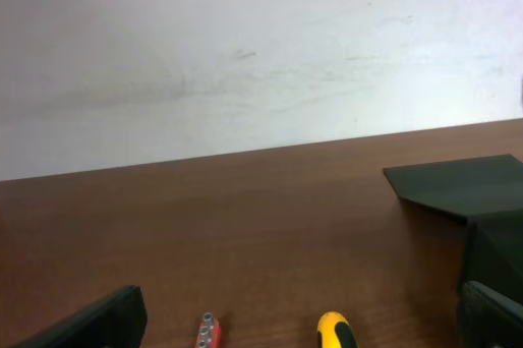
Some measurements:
The screwdriver near (337,330) is the target. How far do I shift sideways and vertically to align? [meters]
=> 0.026 m right, then 0.134 m down
What is the depth gap between the gripper fingertips and the screwdriver near (337,330), along the approach direction only? [meters]
=> 0.102 m
